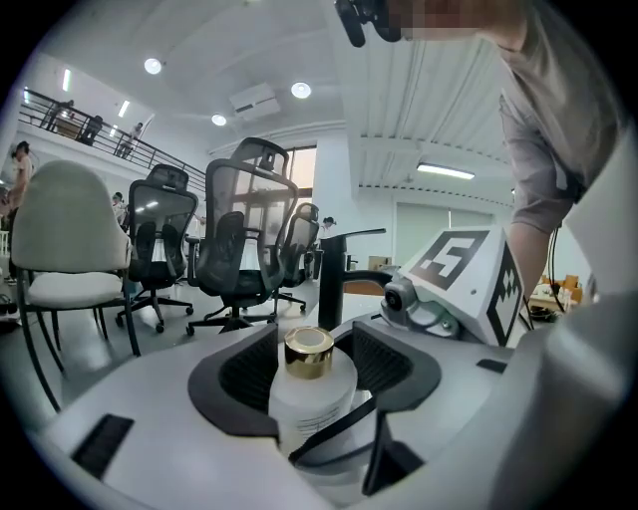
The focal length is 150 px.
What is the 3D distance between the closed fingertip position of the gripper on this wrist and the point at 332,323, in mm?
135

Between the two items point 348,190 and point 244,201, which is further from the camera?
point 348,190

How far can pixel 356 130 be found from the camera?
1.732 meters

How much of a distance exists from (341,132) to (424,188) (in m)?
3.122

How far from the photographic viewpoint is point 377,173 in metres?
3.164

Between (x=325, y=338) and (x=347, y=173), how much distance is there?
472.0cm

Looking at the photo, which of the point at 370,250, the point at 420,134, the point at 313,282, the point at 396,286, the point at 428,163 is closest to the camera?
the point at 396,286

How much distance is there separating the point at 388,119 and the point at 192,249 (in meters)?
2.694

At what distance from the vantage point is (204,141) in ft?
14.512

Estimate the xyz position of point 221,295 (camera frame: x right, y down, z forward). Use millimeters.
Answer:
(-452, 201, 622)

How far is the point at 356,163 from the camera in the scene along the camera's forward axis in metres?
2.543

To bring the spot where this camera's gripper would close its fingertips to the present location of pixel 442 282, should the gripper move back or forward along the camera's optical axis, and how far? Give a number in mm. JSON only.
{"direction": "back", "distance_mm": 25}

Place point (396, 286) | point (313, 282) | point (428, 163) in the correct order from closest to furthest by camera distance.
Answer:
point (396, 286)
point (428, 163)
point (313, 282)

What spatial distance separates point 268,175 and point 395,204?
4.008 meters

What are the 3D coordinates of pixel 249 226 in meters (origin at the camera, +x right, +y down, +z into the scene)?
(-0.365, -0.138, 0.753)

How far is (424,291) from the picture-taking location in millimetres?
95

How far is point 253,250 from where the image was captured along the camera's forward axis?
0.722m

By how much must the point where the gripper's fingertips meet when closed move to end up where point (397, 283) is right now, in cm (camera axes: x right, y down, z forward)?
(5.8, -2.7, 0.7)

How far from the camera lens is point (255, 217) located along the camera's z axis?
0.760 m

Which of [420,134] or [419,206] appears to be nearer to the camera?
[420,134]

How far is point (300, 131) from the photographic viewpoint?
13.849 ft

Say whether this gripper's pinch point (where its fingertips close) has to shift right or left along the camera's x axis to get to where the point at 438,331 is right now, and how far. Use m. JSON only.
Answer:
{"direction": "right", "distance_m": 0.066}

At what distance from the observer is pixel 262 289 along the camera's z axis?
0.747 m

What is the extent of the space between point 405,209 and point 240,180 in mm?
4324

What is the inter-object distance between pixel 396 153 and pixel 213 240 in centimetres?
313.7

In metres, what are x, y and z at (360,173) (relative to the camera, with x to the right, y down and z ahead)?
(0.991, -1.873, 3.274)

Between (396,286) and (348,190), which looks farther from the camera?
(348,190)
